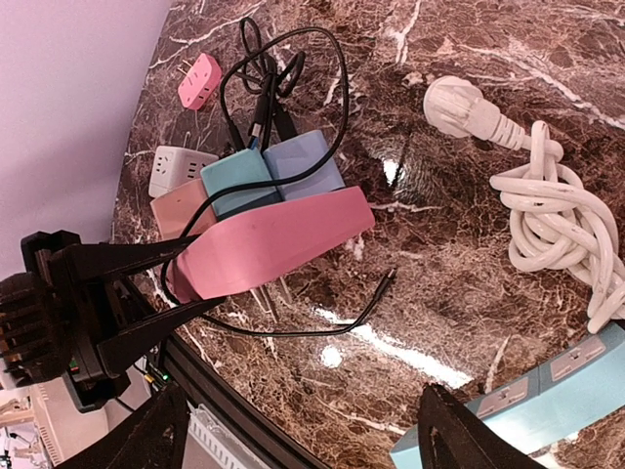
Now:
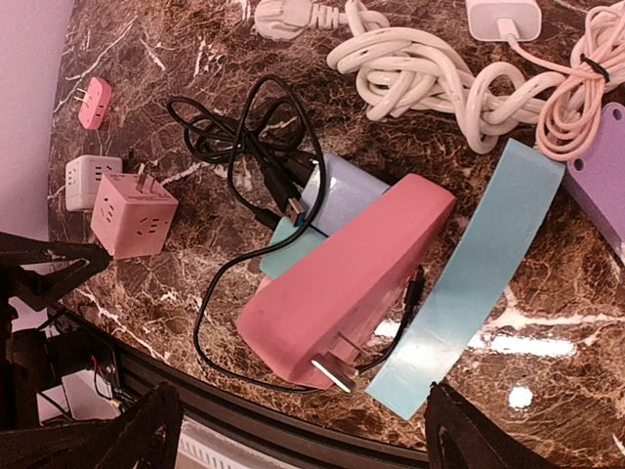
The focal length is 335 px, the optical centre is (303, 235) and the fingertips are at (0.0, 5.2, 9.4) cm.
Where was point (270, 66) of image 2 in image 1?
[417, 135]
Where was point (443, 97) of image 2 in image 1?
[587, 266]
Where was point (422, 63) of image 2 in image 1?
[587, 238]
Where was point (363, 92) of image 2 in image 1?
[516, 232]
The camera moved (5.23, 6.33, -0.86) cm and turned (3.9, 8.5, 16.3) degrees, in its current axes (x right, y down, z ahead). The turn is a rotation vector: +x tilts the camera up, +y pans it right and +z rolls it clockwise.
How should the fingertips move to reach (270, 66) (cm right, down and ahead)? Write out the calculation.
Match in image 1: (417, 135)
Lens distortion: too large to triangulate
Depth ≈ 24.2 cm
Right of the camera ≈ -2.6 cm
Down from the camera ≈ -13.3 cm
From the fingertips = (right, down, depth) − fingertips = (-2.6, -13.3, 24.2) − (0.0, 5.2, 9.4) = (-2.6, -18.5, 14.8) cm
Is that point where the fingertips would close? no
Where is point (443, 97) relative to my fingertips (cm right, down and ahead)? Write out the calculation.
Match in image 1: (587, 266)
Lens distortion: large, but it mostly cancels out here
With the camera's turn undone = (587, 266) rotated by (-3.9, -8.5, -16.3) degrees = (512, 218)
Shift in y = 218 − 97 = 121 px
Pixels from centre = 218 − 235 = -17 px
Depth = (focal length × move down − pixels from centre × move ahead) ÷ shift = (335 × 6.33 − (-17) × (-0.86)) ÷ 121 = (2120.55 − 14.62) ÷ 121 = 2105.93 ÷ 121 = 17.4 cm
Right of the camera ≈ 8.3 cm
Down from the camera ≈ -8.1 cm
From the fingertips = (right, down, depth) − fingertips = (8.3, -8.1, 17.4) − (0.0, 5.2, 9.4) = (8.3, -13.3, 8.0) cm
Is that point where the fingertips would close? no
